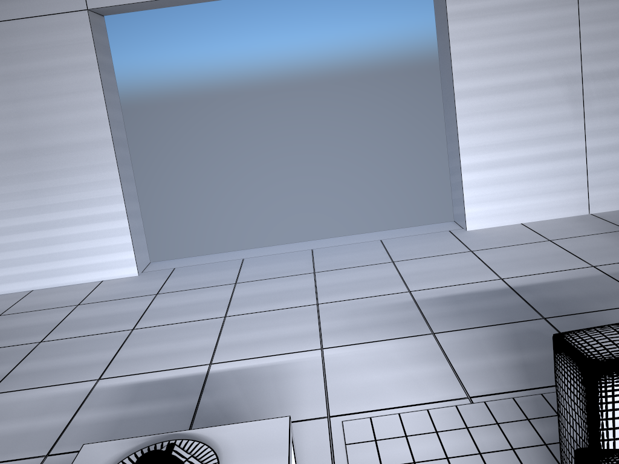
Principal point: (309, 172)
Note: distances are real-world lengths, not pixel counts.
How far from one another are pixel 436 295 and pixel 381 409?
3.94 ft

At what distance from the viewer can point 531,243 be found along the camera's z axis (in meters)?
4.04

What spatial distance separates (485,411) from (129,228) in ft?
10.7

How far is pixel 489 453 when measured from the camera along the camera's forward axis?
192 cm

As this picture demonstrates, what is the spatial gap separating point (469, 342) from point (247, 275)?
1.96 metres

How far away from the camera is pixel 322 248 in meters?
4.62

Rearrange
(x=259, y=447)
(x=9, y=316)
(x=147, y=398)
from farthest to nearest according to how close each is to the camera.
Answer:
1. (x=9, y=316)
2. (x=147, y=398)
3. (x=259, y=447)

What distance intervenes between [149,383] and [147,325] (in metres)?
0.77

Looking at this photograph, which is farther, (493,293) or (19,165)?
(19,165)

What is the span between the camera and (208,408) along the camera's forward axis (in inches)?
96.2

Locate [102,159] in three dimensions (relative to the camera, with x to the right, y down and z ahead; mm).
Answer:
(-1712, -112, 4405)

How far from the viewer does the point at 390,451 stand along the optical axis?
6.57 ft

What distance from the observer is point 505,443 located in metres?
1.96

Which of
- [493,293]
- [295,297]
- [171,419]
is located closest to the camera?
[171,419]

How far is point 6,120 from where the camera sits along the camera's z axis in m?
4.34

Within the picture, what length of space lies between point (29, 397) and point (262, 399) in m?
1.28

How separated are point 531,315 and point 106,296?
10.1 feet

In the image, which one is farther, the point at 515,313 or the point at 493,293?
the point at 493,293

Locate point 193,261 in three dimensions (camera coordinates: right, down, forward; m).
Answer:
(-1.04, 0.79, 4.78)

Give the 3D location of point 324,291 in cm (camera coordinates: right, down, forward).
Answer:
(10, 81, 365)

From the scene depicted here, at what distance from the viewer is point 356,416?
7.35 feet

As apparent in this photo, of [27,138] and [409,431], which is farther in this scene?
[27,138]

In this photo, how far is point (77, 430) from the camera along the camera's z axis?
241 cm
